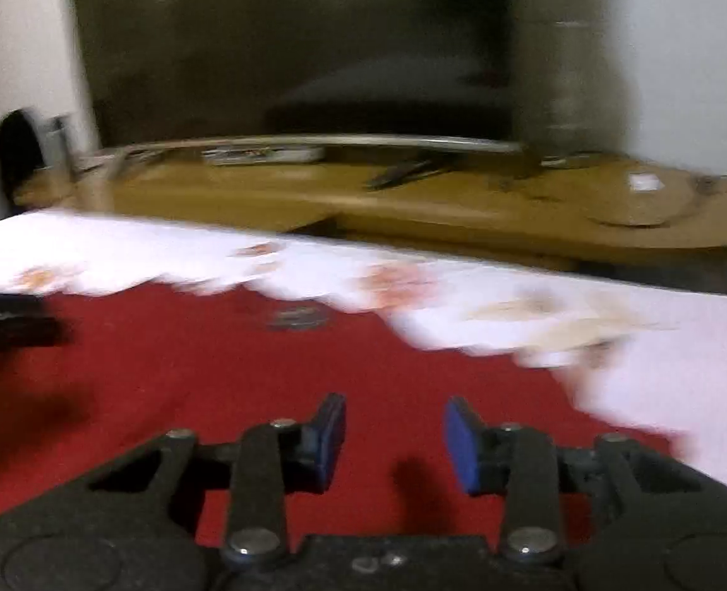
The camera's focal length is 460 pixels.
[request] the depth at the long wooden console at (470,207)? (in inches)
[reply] Depth: 27.2 inches.
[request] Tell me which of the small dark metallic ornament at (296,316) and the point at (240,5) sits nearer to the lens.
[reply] The nearer one is the small dark metallic ornament at (296,316).
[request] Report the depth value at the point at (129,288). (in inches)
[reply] It's roughly 15.1 inches from the lens.
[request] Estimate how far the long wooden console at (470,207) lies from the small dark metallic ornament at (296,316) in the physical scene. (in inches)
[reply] Just about 17.7 inches.
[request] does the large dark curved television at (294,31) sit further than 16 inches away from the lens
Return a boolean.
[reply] True
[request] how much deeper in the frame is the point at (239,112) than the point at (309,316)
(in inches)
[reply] My estimate is 24.2 inches.
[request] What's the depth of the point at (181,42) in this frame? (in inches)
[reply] Somewhere near 35.2 inches.
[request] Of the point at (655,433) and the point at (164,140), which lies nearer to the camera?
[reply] The point at (655,433), by the look of it.
